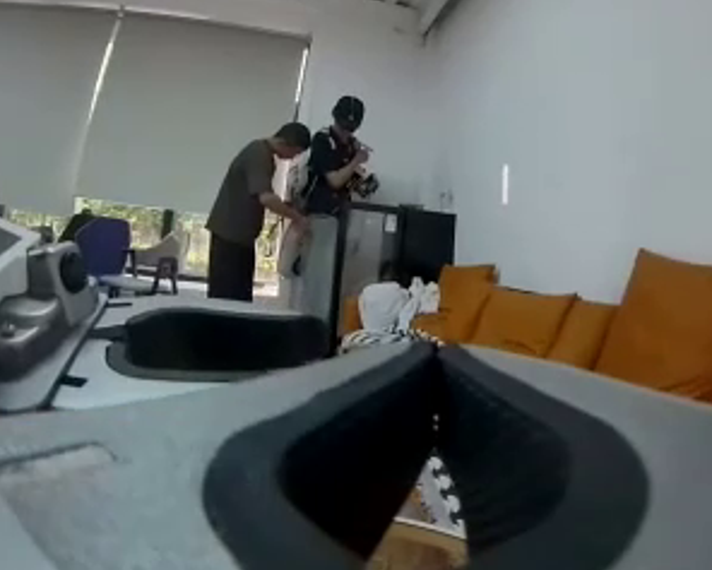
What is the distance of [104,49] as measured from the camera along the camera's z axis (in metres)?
2.652

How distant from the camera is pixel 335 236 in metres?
2.241

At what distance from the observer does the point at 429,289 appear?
2119 mm

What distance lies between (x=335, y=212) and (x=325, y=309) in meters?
0.599

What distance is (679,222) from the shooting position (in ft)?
2.607

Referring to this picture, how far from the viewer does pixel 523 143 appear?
156.0 centimetres

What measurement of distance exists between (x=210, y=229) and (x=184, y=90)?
67.79 inches

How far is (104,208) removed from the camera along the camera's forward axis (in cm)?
297.6

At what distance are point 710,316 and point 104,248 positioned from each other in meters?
3.523

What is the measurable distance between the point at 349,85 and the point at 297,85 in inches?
19.80

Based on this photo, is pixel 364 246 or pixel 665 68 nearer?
pixel 665 68

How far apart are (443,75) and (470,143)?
2.917 feet

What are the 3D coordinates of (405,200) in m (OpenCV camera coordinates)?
(0.421, -0.720, 3.091)

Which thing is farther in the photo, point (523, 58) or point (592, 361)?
point (523, 58)

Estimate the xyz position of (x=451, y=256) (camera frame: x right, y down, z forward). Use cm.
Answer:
(63.1, -17.7, 240.0)

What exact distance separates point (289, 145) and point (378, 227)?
0.741 meters

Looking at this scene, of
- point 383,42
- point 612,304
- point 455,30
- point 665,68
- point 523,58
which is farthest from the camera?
point 383,42

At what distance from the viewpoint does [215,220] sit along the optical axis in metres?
2.079

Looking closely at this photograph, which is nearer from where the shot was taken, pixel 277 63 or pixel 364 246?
pixel 364 246

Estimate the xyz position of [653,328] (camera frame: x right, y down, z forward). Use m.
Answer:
(0.715, 0.158, 0.749)

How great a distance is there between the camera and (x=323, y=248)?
2294 millimetres

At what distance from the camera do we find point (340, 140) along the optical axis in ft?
7.673

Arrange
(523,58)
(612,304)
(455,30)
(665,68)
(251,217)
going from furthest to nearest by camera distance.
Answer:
(455,30) > (251,217) > (523,58) > (612,304) > (665,68)
